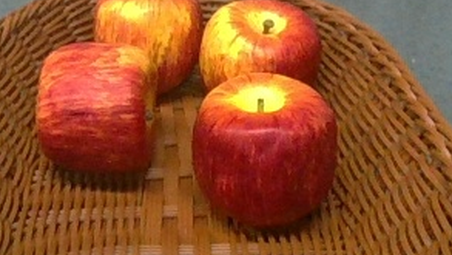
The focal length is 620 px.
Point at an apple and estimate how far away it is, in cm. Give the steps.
Position in the image: (266, 127)
Endpoints: (264, 73), (264, 226)
Apparent size = 226 - 73 = 153 px
True size ≈ 7.1 cm
Distance = focal length · true size / apparent size = 620 · 7.1 / 153 = 28.8 cm
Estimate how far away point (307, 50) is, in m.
0.342
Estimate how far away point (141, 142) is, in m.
0.308
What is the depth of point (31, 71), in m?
0.379
